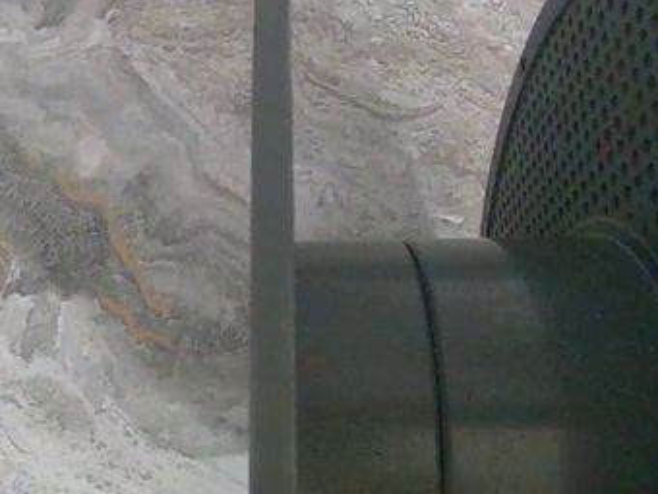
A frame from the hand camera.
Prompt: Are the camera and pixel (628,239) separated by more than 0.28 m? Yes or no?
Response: No

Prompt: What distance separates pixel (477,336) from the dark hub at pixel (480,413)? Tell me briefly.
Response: Close to 0.013 m.

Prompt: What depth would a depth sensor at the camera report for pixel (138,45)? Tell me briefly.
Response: Roughly 0.264 m from the viewpoint.

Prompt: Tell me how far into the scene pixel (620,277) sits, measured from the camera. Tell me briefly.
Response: Somewhere near 0.139 m.

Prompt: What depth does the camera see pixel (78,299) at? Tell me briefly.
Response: I'd say 0.251 m.

